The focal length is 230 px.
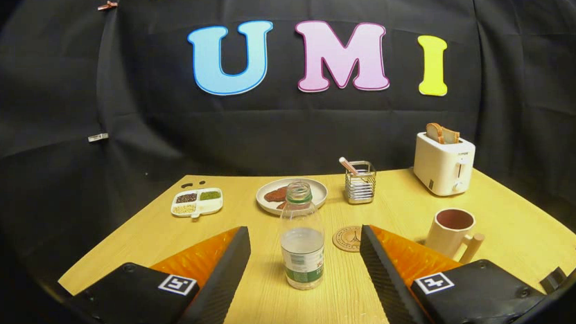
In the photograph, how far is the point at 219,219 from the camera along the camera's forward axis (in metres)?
0.546

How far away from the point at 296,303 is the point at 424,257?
0.886ft

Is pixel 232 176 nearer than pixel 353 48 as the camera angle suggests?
No

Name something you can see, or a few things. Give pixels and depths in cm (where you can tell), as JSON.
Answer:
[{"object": "glazed cup", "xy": [453, 230], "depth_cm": 26.8}, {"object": "round cork coaster", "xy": [347, 238], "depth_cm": 43.0}, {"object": "clear plastic bottle", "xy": [301, 240]}, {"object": "wire-metal rack", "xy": [359, 183]}]

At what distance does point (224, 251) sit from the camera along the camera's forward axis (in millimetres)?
117

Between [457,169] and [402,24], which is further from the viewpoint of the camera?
[402,24]

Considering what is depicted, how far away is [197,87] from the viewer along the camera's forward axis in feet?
2.408

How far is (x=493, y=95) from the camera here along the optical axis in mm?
728

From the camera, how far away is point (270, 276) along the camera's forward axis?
0.344 meters

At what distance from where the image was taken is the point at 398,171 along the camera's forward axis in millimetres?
743

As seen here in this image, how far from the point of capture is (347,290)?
29.3 cm

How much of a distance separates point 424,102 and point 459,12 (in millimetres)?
650

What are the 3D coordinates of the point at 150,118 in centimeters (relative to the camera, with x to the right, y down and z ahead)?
(-55.9, -18.2, 77.5)

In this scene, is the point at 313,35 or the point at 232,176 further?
the point at 232,176

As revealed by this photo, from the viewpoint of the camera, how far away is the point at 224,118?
77.2cm

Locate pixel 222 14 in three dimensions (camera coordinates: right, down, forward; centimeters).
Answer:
(-26.1, -61.1, 64.1)

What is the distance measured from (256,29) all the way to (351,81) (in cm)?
40.6

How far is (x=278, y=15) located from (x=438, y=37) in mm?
694
